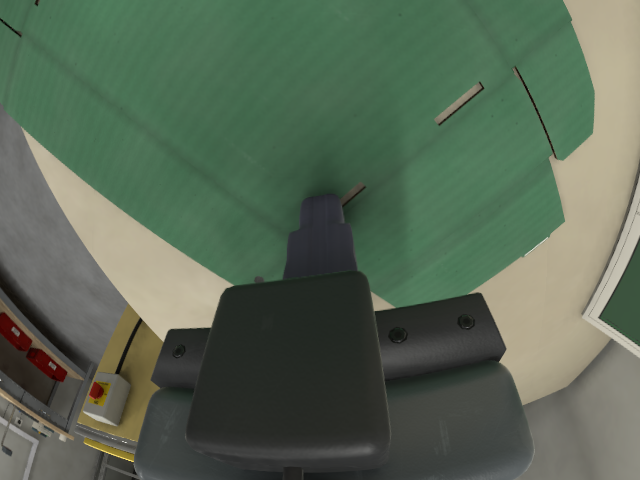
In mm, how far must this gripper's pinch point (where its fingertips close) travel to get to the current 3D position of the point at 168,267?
117

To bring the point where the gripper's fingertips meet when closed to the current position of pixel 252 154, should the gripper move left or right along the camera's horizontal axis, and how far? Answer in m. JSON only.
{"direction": "left", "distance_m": 0.035}

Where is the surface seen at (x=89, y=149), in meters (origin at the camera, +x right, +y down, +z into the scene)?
(-0.134, -0.053, 0.125)

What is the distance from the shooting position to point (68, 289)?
4.930ft

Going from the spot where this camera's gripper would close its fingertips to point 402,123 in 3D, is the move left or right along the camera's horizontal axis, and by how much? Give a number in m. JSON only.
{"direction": "right", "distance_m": 0.037}

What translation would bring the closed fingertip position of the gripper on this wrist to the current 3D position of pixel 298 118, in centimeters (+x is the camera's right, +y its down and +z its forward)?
(-1.2, -4.3, -3.3)

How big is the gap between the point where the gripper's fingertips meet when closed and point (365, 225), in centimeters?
2.4

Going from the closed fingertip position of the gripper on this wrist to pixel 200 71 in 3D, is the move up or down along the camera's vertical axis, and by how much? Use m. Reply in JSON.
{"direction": "up", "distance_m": 0.064}

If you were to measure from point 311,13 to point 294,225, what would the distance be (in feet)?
0.358

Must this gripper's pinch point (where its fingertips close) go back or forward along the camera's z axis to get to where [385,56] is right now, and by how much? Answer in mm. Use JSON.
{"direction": "back", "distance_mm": 51}

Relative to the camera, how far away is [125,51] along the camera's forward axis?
0.317 ft

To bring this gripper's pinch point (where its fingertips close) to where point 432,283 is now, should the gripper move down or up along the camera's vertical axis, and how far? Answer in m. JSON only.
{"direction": "down", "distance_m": 0.043}

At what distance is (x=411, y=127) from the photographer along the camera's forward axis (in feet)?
0.416

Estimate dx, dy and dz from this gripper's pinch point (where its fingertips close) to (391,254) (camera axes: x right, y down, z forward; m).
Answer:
(0.042, 0.022, 0.017)

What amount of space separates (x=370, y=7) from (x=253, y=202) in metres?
0.113

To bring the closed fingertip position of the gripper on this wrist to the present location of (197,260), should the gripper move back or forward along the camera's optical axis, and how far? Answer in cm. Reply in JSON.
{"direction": "forward", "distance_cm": 1.9}

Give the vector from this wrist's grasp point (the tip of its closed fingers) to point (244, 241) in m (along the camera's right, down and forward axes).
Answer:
(-0.047, 0.013, 0.010)

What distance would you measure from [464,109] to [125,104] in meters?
0.170

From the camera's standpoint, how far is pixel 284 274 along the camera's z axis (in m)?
0.106

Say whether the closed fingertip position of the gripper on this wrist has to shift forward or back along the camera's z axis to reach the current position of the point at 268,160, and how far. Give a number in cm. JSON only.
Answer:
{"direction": "back", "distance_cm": 2.0}
